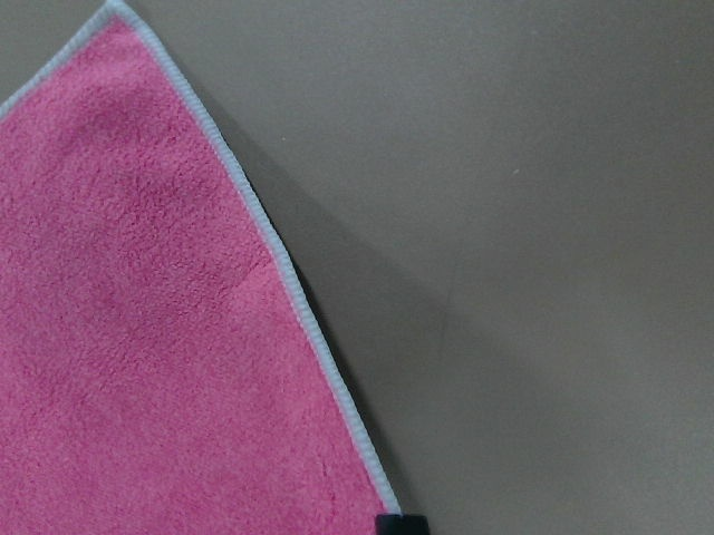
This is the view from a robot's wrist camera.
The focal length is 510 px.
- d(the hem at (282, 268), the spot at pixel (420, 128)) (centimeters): 8
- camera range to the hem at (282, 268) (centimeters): 21
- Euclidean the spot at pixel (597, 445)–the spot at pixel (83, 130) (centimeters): 24
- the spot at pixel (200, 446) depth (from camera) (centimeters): 21
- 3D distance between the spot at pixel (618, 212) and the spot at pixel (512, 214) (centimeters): 4
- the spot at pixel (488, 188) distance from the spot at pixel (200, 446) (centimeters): 16
